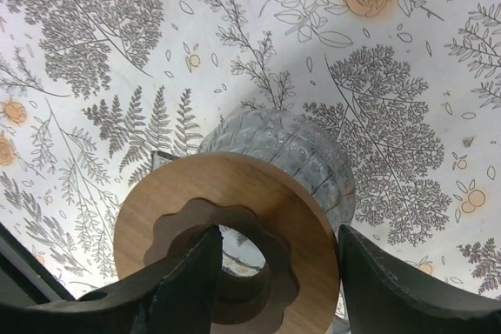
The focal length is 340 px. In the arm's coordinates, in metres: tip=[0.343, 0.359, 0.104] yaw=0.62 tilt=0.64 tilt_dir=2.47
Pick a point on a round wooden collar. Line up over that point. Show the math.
Round wooden collar: pixel (229, 179)
Where the gripper would land: (277, 234)
Offset right in the image ~ -0.015 m
Offset up in the image ~ 0.028 m
Image right, in the arm's axes = (cos(yaw), sin(yaw)) = (cos(0.62), sin(0.62)) = (0.814, 0.581)
Image up, in the arm's axes = (-sin(yaw), cos(yaw)) = (-0.581, 0.814)
Move = offset right * image right + offset up * image up = -0.015 * (0.814, 0.581) + 0.028 * (-0.581, 0.814) = (-0.028, 0.014) m
New position = tip + move = (0.343, 0.359) + (-0.028, 0.014) = (0.315, 0.373) m
Distance to move = sqrt((-0.028)**2 + 0.014**2) = 0.031 m
Lined up before the move (within 0.02 m)? 0.031 >= 0.02, so no
